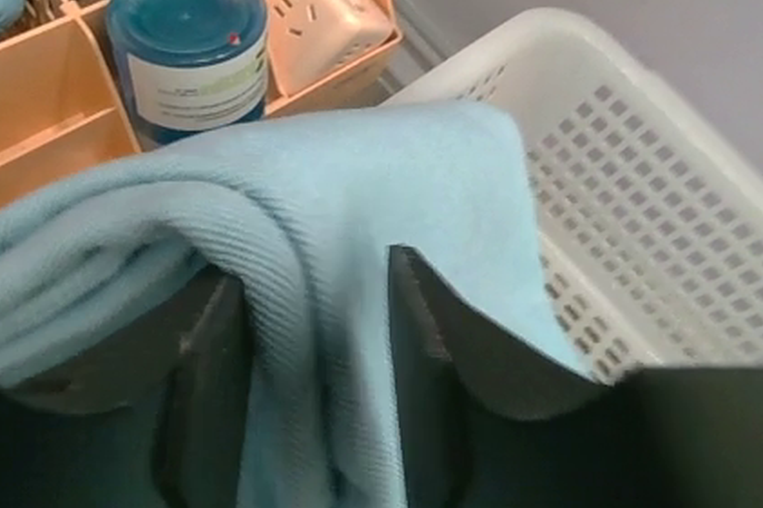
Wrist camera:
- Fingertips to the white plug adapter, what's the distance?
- 0.226 metres
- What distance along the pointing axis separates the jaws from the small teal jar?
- 0.136 metres
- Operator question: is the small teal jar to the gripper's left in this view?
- Yep
